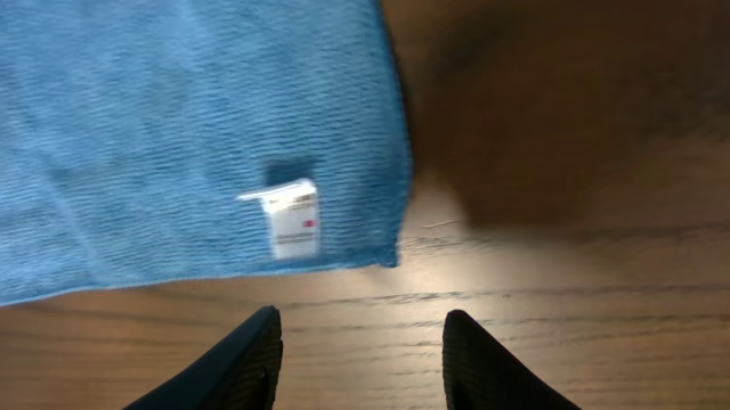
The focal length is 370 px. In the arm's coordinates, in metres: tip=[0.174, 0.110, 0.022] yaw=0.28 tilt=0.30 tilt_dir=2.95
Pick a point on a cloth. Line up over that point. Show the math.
Cloth: pixel (184, 103)
Going straight down, the gripper lands at: (389, 272)
Gap right in the image ~ -0.075 m
Gap up in the image ~ 0.057 m
Image right, in the arm's axes = (cos(yaw), sin(yaw)) = (cos(0.28), sin(0.28)) = (0.961, 0.276)
Image up, in the arm's axes = (-sin(yaw), cos(yaw)) = (-0.276, 0.961)
Move = gap right * image right + gap up * image up = -0.075 * (0.961, 0.276) + 0.057 * (-0.276, 0.961) = (-0.088, 0.034) m
Target = tip + move = (0.174, 0.110) + (-0.088, 0.034) = (0.086, 0.144) m
Distance to move = sqrt((-0.088)**2 + 0.034**2) = 0.094 m
Already lined up (within 0.02 m)? 0.094 >= 0.02, so no
